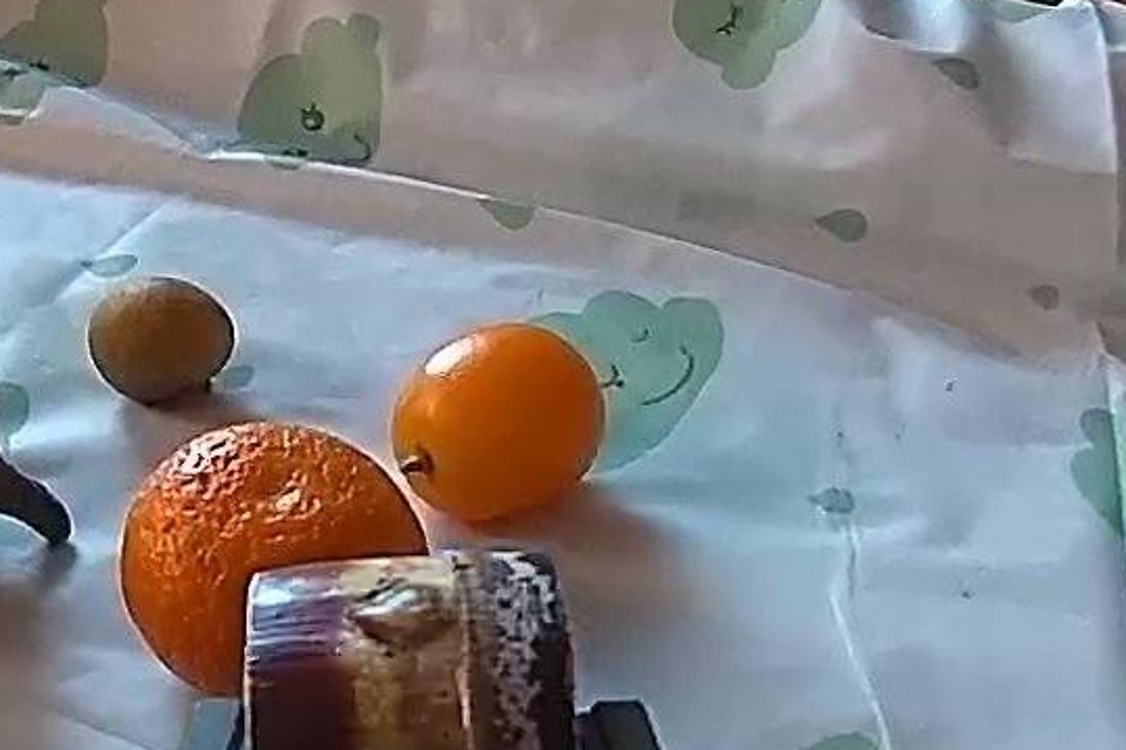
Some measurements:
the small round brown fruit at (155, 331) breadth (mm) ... 28
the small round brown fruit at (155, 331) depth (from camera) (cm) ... 26
